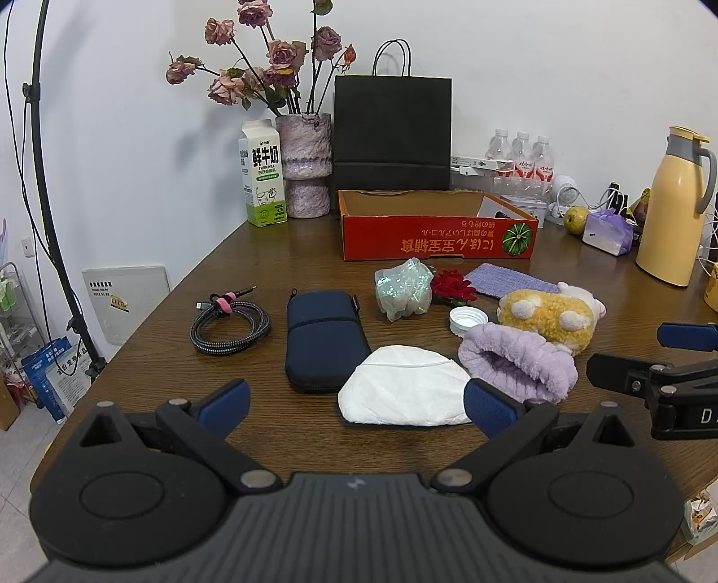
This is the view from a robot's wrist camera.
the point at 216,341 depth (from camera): 0.33 m
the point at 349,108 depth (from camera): 0.63 m
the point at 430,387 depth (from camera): 0.24 m
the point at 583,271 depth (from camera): 0.49 m
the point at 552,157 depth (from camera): 0.71 m
